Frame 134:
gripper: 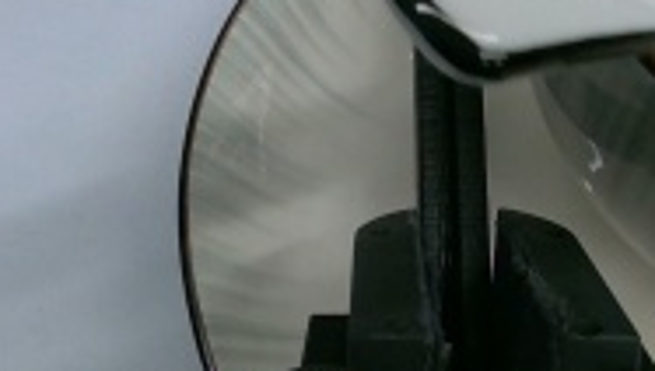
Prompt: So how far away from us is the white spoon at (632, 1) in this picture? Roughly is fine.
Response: Maybe 65 mm.

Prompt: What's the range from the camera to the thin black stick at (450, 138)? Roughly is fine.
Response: Roughly 98 mm from the viewpoint.

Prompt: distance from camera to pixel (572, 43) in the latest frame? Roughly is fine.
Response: Maybe 59 mm.

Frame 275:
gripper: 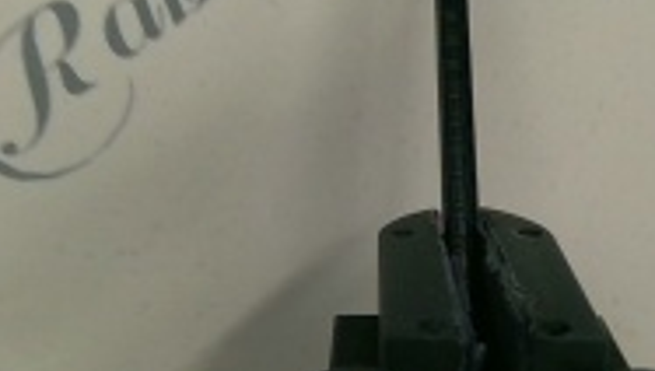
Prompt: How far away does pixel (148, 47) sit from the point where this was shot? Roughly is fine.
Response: Somewhere near 152 mm.

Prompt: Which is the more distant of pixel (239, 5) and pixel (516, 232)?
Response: The more distant is pixel (239, 5).

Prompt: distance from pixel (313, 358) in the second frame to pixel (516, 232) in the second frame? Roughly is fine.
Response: I'd say 47 mm.

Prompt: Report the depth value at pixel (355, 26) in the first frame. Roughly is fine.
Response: Roughly 154 mm from the viewpoint.

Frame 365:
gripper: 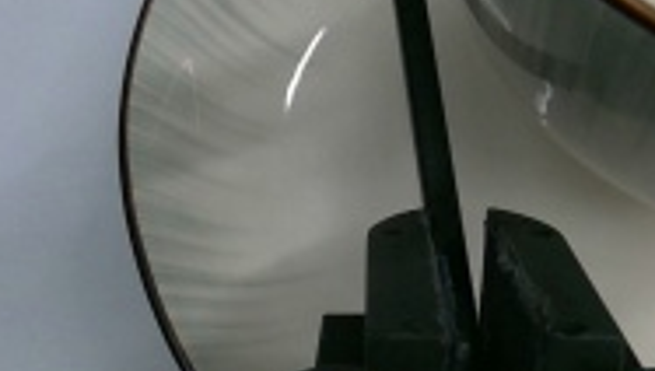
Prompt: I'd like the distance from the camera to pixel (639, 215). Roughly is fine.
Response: Looks like 134 mm.

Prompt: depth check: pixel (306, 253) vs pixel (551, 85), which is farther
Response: Pixel (306, 253) is further.

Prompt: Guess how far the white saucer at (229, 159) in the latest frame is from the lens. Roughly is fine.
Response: Its depth is about 136 mm.

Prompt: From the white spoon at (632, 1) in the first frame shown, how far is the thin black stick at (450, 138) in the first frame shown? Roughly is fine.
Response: Around 36 mm, point to point.

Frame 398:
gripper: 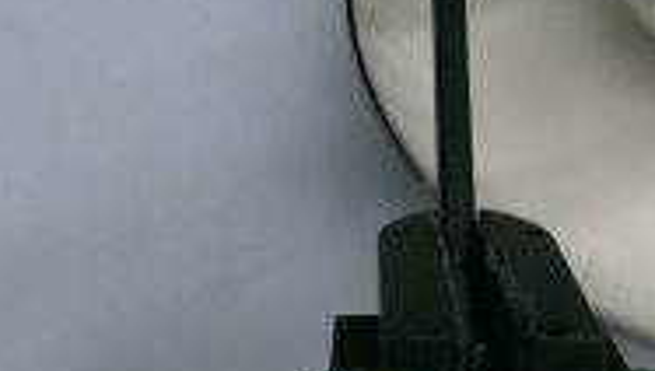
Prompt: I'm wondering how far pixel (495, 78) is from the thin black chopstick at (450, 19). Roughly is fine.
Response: 78 mm or so.

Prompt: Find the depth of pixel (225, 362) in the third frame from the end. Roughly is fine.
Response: 127 mm, roughly.

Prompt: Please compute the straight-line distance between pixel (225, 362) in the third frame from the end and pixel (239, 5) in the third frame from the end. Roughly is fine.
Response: 72 mm or so.

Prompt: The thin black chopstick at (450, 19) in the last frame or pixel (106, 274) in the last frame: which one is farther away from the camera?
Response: Pixel (106, 274) in the last frame.

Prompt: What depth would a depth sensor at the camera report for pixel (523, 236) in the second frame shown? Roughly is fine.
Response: Around 93 mm.

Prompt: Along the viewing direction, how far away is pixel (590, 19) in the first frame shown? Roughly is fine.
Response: 61 mm.

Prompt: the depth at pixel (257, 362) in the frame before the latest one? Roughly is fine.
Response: The camera is 117 mm from pixel (257, 362) in the frame before the latest one.

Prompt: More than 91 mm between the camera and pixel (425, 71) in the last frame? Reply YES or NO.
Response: YES

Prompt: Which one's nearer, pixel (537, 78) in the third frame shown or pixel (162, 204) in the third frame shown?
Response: Pixel (537, 78) in the third frame shown sits closer.

